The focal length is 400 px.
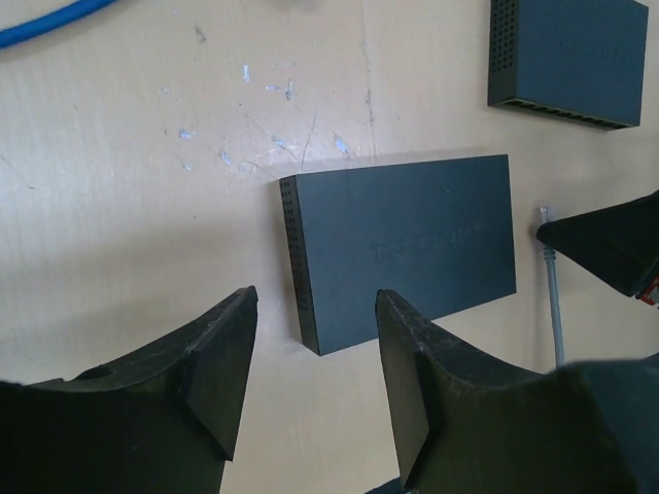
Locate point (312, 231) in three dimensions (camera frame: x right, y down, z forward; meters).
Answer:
(-0.010, -0.011, 0.210)

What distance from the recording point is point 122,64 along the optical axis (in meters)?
0.19

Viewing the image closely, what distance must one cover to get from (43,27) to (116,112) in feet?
0.13

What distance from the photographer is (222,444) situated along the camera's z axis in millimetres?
101

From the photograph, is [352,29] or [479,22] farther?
[479,22]

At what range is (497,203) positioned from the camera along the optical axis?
0.27 metres

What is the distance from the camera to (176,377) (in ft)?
0.24

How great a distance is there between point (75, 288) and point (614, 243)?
0.32 metres

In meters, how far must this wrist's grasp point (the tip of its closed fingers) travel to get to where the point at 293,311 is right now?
0.09

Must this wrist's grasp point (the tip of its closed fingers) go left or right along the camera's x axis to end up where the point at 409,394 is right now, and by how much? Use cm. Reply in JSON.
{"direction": "right", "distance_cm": 2.2}

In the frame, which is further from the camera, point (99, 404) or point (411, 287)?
point (411, 287)

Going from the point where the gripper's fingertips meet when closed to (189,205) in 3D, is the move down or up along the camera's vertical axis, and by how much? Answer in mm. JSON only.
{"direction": "up", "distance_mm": 40}

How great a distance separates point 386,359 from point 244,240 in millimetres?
125

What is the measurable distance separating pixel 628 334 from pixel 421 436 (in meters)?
0.44

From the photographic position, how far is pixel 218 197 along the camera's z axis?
212 mm

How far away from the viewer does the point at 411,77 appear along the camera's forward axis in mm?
261

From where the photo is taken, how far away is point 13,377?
0.18 meters

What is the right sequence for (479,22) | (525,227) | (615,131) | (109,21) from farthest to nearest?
(615,131), (525,227), (479,22), (109,21)

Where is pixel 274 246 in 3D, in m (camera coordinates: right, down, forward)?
(-0.033, -0.004, 0.227)

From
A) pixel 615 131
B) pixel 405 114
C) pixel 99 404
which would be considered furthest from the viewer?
pixel 615 131

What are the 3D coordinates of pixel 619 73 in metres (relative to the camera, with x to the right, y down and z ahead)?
(0.231, -0.144, 0.320)

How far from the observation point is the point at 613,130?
1.198 feet

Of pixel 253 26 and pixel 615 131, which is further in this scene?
pixel 615 131

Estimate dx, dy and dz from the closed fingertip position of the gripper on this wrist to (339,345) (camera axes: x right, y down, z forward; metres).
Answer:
(0.010, 0.035, 0.074)

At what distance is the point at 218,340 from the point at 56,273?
0.13 metres

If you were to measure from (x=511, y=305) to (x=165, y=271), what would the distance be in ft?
0.85

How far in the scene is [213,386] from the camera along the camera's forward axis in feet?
0.30
